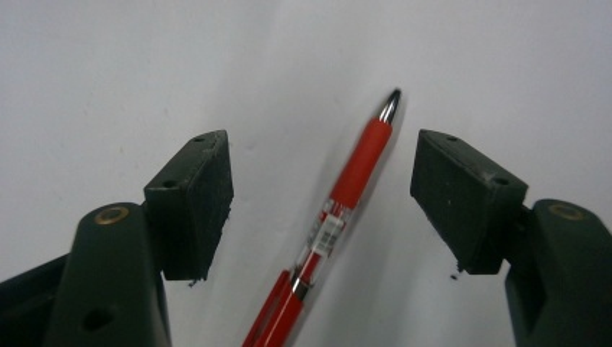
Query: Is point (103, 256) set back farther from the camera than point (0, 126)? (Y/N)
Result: N
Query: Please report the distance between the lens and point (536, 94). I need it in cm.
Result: 13.0
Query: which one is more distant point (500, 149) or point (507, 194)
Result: point (500, 149)
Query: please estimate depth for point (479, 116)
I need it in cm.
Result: 13.3
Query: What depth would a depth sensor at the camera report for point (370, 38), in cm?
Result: 14.4
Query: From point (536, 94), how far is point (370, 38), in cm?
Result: 7.4
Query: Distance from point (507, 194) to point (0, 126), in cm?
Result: 24.3
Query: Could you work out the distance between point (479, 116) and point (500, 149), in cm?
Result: 1.6
